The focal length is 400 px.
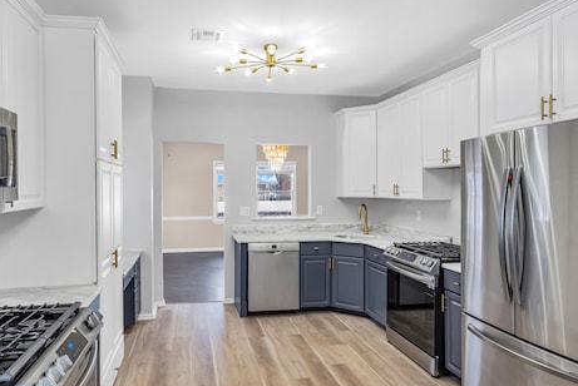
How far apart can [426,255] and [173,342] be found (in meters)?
2.41

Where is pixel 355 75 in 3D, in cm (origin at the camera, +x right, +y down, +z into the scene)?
(72, -129, 444)

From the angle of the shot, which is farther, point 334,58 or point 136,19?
point 334,58

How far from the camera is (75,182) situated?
2.38 meters

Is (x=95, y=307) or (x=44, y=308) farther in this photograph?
(x=95, y=307)

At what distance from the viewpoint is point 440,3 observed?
2684mm

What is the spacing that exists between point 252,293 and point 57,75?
120 inches

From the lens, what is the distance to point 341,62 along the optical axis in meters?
3.91

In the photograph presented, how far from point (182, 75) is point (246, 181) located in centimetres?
152

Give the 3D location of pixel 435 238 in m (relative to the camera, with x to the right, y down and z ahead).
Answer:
(1.49, 0.46, 4.25)

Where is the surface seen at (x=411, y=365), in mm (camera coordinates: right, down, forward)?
(1003, 1420, 3437)

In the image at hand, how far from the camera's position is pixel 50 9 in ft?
8.67

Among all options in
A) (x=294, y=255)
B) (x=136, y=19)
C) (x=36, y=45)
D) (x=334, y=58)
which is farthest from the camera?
(x=294, y=255)

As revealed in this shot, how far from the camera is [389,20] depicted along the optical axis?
9.69ft

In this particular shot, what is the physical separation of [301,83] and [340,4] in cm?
208

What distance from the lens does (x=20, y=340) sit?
148 cm

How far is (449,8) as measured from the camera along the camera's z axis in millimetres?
2773

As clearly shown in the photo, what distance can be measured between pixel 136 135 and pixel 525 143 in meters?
3.66

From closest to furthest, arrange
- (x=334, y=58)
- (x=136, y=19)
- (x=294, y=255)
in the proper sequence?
(x=136, y=19), (x=334, y=58), (x=294, y=255)

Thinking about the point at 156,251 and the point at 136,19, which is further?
the point at 156,251

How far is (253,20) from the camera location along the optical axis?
2.86 meters

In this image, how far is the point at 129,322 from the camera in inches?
157

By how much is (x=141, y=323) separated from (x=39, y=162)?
8.30 feet
